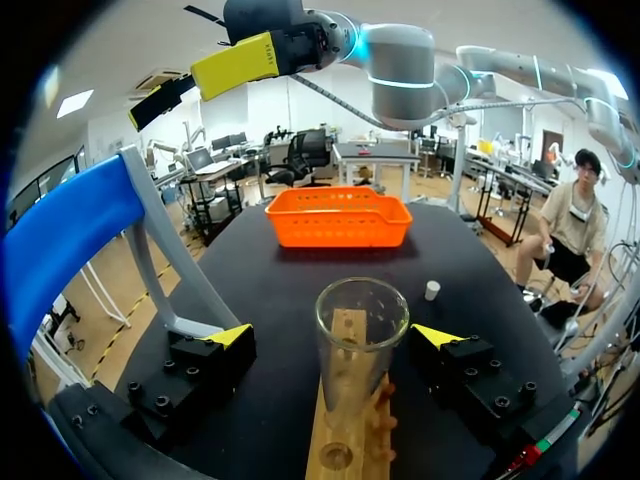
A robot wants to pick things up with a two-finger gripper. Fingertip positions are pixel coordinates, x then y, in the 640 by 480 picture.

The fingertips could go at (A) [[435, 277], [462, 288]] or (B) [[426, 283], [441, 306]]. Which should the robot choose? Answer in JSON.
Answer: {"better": "B", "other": "misses"}

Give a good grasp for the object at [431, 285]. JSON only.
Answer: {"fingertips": [[418, 291], [442, 299]]}

